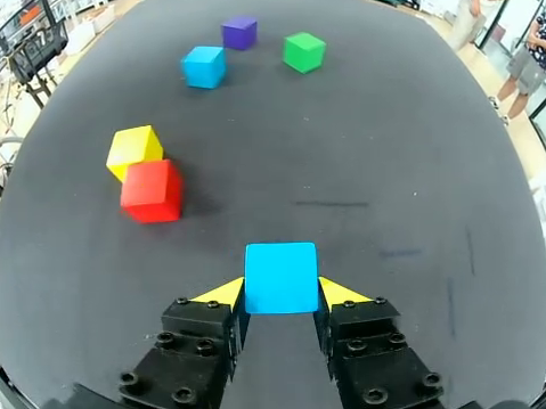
(1) Explaining to a person looking back at the camera: is the small purple cube at [241, 30] on their left or right relative to the red cube at [152, 189]?
[a] left
[b] right
Solution: a
(2) A horizontal scan of the image sees the small purple cube at [241, 30] before the red cube at [152, 189]. At which edge, left or right, does the scan finish?
[a] left
[b] right
Solution: a
(3) Leaving out the nearer of the small purple cube at [241, 30] and the blue cube at [280, 270] to the camera, is the small purple cube at [241, 30] the one left?
[a] no
[b] yes
Solution: b
(4) If a lamp at the camera lit two equally pale objects, which would get more light, the small purple cube at [241, 30] or the blue cube at [280, 270]?
[a] the blue cube
[b] the small purple cube
Solution: a
